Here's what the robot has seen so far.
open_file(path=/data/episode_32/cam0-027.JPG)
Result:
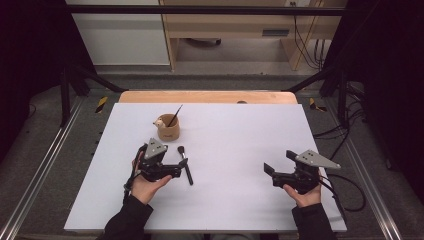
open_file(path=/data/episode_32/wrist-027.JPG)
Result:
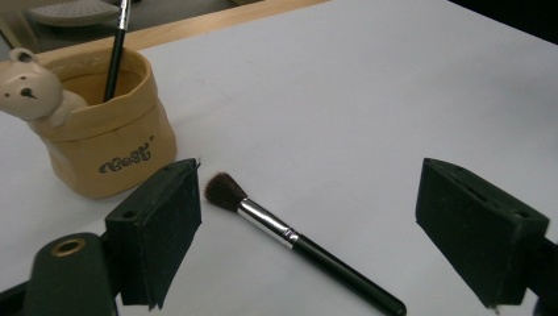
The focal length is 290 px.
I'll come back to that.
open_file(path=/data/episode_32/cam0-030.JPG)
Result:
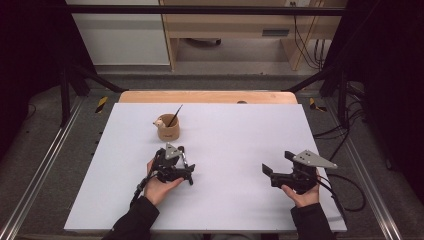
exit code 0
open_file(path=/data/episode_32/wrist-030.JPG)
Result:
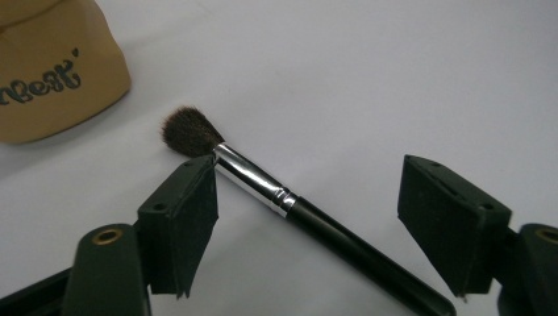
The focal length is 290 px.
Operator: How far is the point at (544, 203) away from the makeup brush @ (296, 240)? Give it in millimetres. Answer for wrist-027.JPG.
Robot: about 199 millimeters
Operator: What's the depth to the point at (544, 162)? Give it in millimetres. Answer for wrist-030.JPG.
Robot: about 148 millimeters
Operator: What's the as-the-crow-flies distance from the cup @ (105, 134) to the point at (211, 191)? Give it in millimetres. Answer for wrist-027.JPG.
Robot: about 73 millimeters
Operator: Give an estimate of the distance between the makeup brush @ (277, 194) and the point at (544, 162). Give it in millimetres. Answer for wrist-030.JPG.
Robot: about 141 millimeters
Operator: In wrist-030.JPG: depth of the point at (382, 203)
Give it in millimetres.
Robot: about 135 millimeters
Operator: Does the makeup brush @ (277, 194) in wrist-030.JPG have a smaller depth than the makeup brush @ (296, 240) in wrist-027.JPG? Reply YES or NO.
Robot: YES
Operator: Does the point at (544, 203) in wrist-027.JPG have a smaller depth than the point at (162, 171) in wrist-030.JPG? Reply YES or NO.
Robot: NO
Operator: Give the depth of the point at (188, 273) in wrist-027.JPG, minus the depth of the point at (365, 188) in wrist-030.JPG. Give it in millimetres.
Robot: 37 millimeters
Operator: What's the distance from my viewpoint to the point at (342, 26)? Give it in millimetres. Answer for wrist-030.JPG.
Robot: about 203 millimeters
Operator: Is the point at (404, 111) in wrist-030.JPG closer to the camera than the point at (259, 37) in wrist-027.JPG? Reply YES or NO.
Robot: YES
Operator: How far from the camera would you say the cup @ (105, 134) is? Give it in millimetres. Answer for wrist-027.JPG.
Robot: about 170 millimeters
